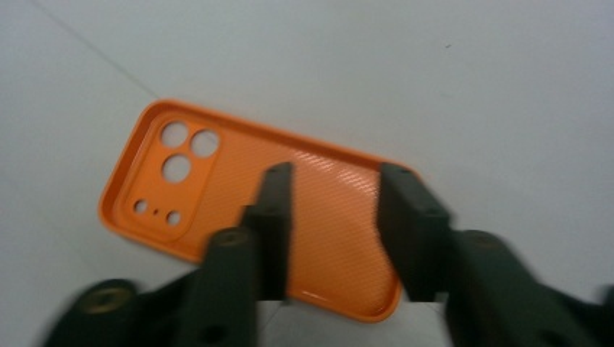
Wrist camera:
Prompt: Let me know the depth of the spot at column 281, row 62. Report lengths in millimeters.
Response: 188 millimeters

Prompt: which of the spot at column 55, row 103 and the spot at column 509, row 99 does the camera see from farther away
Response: The spot at column 55, row 103

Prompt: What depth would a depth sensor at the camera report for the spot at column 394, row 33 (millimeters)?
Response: 185 millimeters

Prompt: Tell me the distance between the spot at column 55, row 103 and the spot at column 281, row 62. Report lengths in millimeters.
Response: 144 millimeters

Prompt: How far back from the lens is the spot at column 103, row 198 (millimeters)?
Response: 165 millimeters

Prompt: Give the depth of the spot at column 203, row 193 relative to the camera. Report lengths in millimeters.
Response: 168 millimeters

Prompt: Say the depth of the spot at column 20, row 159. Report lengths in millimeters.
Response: 187 millimeters

